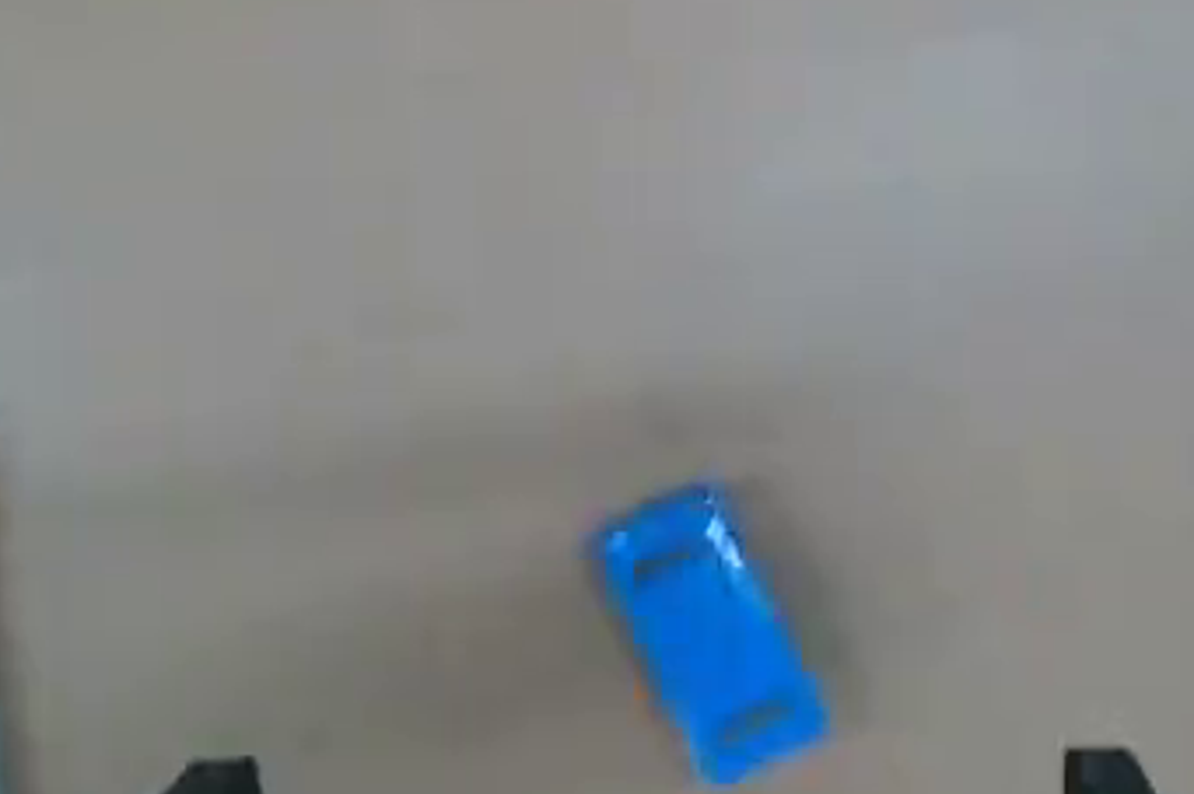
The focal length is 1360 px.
Prompt: Measure the width of the eraser from the image. In inches, please. Roughly is fine.
Response: ~2 inches.

Prompt: Determine the length of the eraser. In inches, please. Roughly is fine.
Response: ~4 inches.

